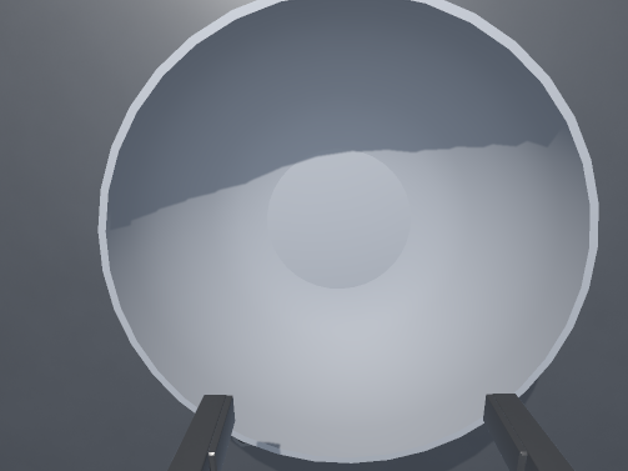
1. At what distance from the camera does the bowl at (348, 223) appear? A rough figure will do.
The bowl at (348, 223) sits about 22 centimetres away.
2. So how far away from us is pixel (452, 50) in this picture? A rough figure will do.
15 centimetres, roughly.
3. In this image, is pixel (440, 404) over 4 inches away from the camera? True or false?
true
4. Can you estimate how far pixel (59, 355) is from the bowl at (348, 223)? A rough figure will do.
About 20 centimetres, straight-line.
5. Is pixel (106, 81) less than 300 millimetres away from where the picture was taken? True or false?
true
